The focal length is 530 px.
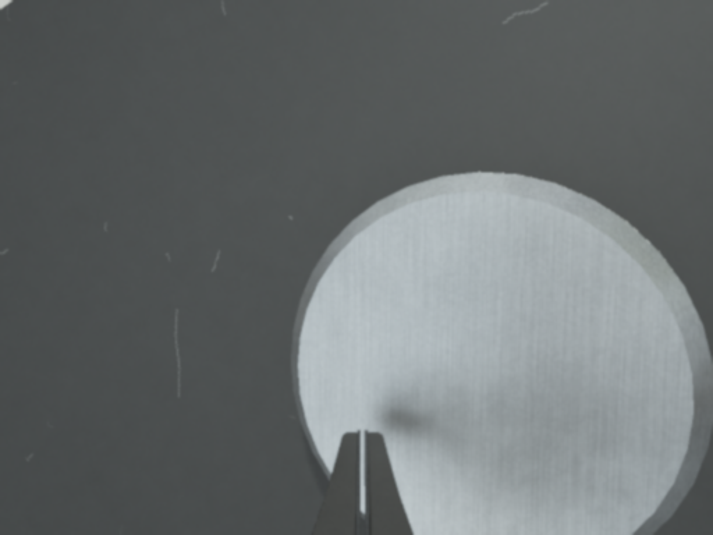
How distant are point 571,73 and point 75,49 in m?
0.161

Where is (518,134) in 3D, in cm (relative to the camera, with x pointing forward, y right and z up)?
(13.3, 4.0, 3.3)

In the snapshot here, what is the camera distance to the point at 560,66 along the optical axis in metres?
0.128

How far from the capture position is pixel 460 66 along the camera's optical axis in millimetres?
137

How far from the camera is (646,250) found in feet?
0.315

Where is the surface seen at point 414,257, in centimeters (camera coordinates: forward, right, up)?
(10.9, 1.2, 0.2)

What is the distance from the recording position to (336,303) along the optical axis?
116 millimetres

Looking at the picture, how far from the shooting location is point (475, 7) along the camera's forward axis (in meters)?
0.135

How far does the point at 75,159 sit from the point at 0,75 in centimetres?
4.8

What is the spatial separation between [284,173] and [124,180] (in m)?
0.061

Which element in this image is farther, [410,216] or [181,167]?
[181,167]

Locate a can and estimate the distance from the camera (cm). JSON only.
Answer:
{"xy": [507, 360], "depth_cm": 10.4}

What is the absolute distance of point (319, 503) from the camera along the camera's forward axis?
6.35 inches

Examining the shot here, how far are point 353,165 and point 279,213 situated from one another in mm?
27

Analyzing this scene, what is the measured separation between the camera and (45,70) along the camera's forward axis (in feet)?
0.623

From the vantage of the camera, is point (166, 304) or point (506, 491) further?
point (166, 304)

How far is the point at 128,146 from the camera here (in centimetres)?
17.9

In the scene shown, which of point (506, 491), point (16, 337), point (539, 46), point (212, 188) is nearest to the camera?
point (506, 491)
